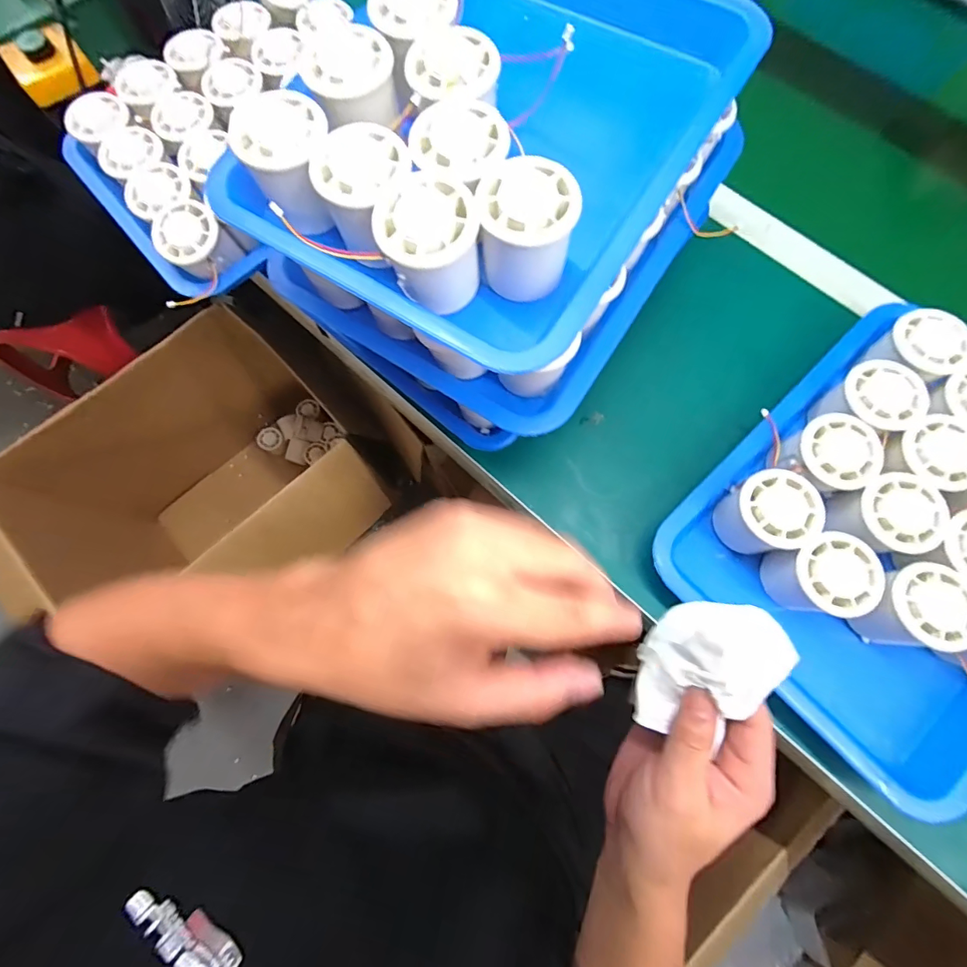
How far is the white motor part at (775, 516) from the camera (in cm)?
34.9
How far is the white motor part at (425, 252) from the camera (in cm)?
27.3
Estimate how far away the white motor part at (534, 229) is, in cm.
27.1
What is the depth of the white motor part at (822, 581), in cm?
34.3
